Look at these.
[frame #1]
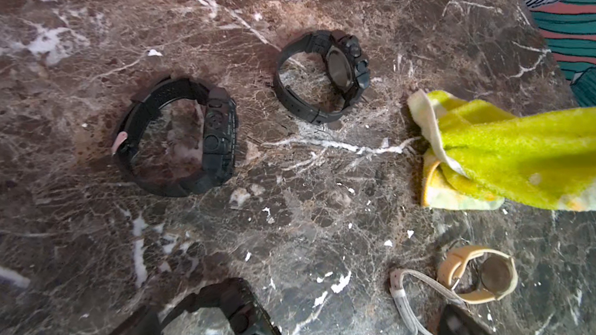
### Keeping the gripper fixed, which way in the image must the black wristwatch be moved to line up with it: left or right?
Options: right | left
right

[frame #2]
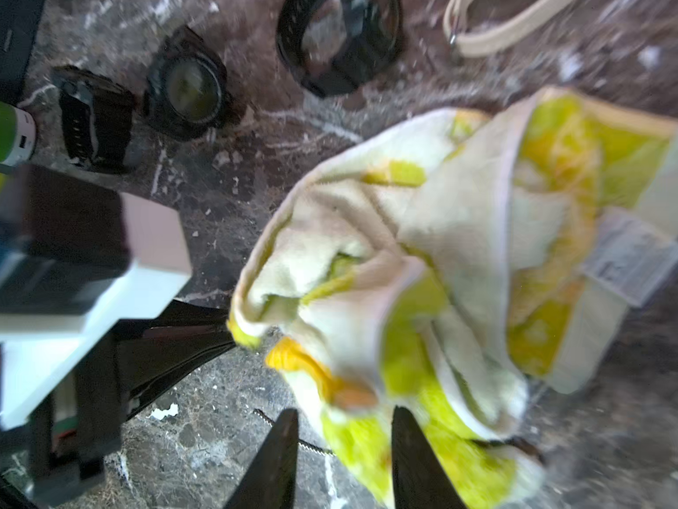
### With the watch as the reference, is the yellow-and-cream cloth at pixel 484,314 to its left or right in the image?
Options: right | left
right

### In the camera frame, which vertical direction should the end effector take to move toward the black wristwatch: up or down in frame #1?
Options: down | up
up

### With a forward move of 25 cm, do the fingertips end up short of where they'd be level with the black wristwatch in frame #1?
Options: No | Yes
No

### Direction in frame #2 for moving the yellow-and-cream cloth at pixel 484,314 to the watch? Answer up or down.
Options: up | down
up

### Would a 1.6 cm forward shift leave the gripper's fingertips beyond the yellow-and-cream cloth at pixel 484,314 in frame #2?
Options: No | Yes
No

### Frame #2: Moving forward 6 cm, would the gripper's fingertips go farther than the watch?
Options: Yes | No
No

